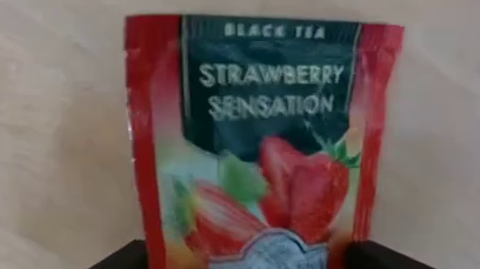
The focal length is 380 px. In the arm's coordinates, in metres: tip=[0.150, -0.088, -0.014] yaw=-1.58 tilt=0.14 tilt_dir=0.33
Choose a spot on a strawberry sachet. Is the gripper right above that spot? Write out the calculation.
Strawberry sachet: pixel (260, 157)
Going straight down, the gripper lands at: (250, 247)
Offset right in the image ≈ 0.001 m
Offset up in the image ≈ 0.029 m
Image right, in the arm's axes = (cos(yaw), sin(yaw)) = (cos(-1.58), sin(-1.58)) = (-0.009, -1.000)
Image up, in the arm's axes = (-sin(yaw), cos(yaw)) = (1.000, -0.009)
Move = offset right × image right + offset up × image up = 0.001 × (-0.009, -1.000) + 0.029 × (1.000, -0.009) = (0.029, -0.001) m
Goal = tip + move = (0.150, -0.088) + (0.029, -0.001) = (0.179, -0.089) m
Length of the move = √(0.029² + (-0.001)²) = 0.029 m
Lined up (within 0.02 m)? 0.029 ≥ 0.02, so no
